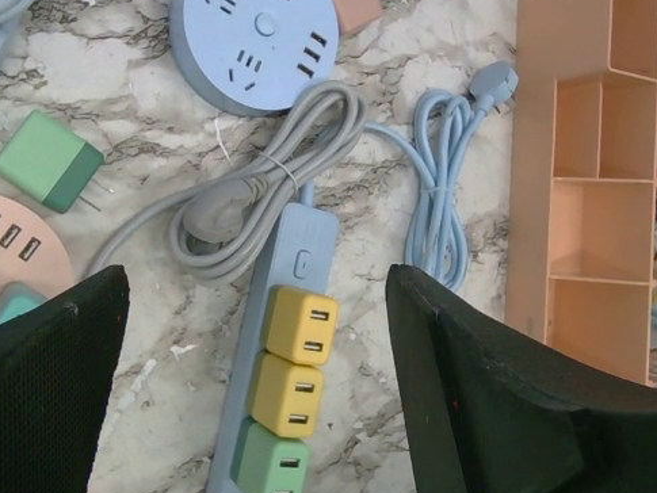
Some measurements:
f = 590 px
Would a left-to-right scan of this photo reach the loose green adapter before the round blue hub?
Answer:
Yes
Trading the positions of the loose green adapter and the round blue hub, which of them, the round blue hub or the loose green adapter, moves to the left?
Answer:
The round blue hub
